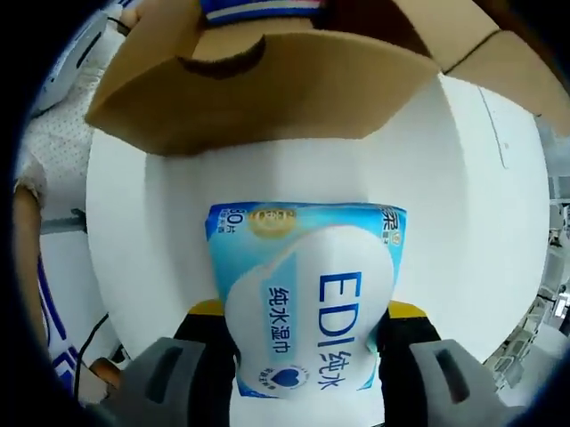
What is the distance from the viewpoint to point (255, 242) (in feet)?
0.213

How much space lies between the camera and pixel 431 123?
5.59 inches

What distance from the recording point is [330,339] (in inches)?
2.71

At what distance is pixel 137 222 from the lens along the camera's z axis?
4.95 inches

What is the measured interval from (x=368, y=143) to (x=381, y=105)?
6.3 centimetres

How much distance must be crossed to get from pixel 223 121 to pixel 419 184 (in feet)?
0.528

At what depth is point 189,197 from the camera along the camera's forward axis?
0.422ft

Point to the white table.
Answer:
(482,222)

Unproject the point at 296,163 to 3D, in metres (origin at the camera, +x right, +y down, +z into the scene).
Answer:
(-0.003, -0.040, 0.135)

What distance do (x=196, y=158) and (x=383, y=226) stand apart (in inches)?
5.39

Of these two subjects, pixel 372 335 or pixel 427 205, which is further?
pixel 427 205

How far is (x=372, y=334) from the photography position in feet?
0.243

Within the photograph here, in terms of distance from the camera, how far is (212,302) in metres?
0.089

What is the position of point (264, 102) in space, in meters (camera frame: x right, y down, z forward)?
(-0.016, -0.054, 0.075)

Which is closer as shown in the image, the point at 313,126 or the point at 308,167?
the point at 313,126

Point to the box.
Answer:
(267, 84)

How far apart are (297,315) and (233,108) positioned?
0.095 meters

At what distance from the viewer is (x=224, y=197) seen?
0.131 metres

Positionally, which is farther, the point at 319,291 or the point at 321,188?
the point at 321,188
